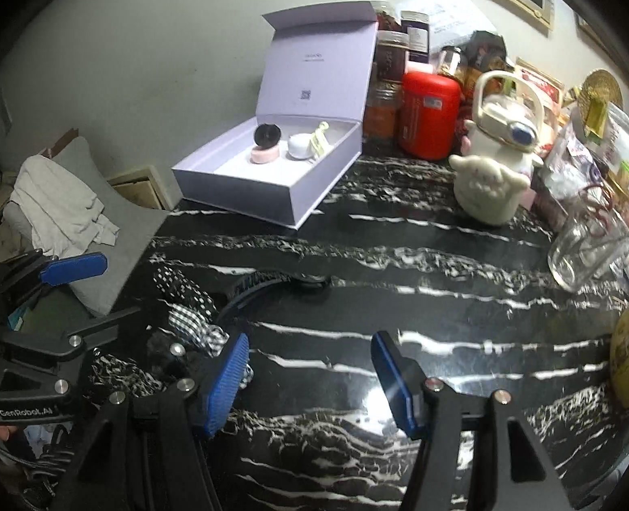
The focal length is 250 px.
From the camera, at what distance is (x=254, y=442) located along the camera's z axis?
0.462 feet

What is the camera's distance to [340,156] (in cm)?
33.1

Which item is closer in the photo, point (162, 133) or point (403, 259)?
point (403, 259)

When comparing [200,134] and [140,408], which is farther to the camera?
[200,134]

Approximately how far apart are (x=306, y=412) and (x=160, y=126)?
87.5cm

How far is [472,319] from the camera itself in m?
0.192

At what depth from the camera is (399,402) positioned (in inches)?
2.70

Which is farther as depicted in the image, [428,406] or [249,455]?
[249,455]

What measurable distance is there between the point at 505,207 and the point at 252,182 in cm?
29.7

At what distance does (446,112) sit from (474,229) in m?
0.204

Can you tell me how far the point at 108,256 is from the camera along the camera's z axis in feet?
2.070

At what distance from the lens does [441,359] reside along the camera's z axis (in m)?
0.173

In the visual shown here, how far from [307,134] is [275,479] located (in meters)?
0.447

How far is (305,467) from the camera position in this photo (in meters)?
0.127

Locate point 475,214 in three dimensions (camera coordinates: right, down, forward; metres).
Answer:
(0.205, -0.055, 0.266)

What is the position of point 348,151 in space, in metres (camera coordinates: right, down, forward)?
(0.051, -0.157, 0.351)

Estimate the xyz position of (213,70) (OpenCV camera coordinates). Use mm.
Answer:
(-263, -502, 488)

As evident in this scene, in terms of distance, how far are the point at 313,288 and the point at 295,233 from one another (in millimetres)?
79

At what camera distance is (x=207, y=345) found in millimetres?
163

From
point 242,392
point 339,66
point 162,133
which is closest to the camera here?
point 242,392

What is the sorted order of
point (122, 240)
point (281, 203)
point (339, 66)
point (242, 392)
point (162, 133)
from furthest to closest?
1. point (122, 240)
2. point (162, 133)
3. point (339, 66)
4. point (281, 203)
5. point (242, 392)

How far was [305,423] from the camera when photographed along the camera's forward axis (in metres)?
0.150

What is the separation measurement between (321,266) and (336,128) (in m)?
0.275
